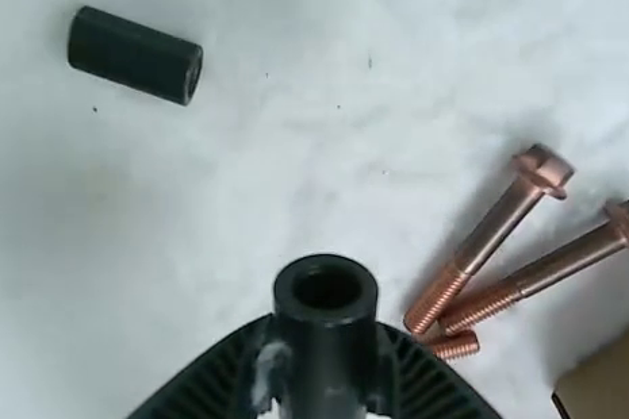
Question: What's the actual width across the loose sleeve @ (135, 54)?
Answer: 0.7 inches

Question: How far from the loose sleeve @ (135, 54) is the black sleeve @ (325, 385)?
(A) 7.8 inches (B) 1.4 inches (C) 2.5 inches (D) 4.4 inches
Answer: D

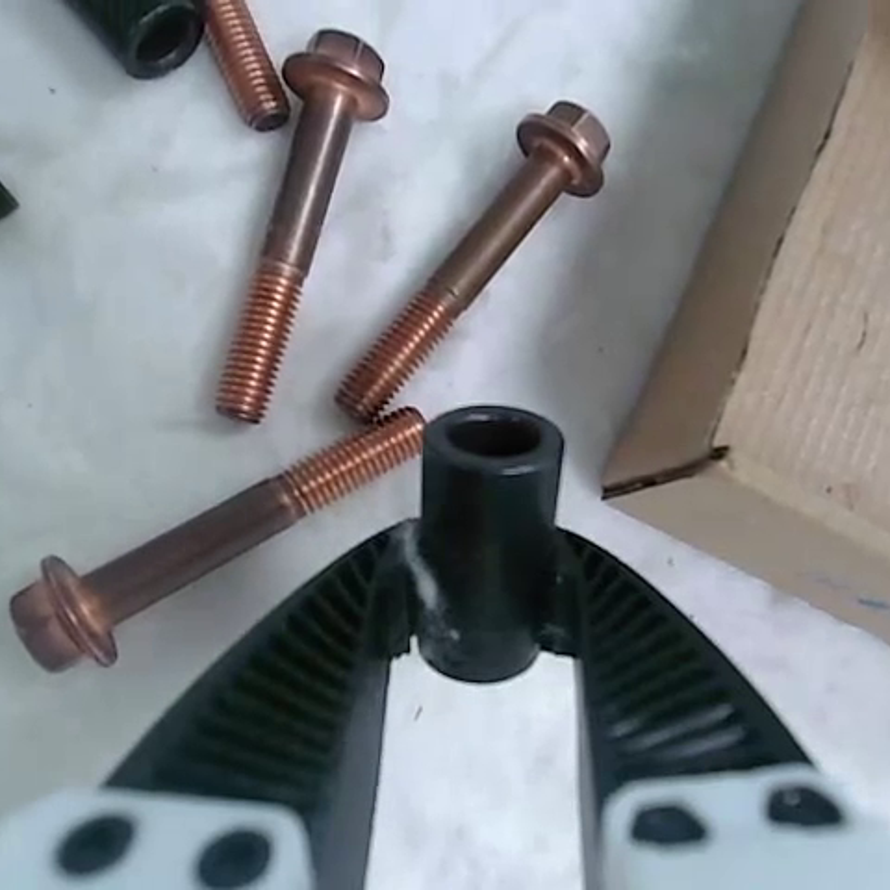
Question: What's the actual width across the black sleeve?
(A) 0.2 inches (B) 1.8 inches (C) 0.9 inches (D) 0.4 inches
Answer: C

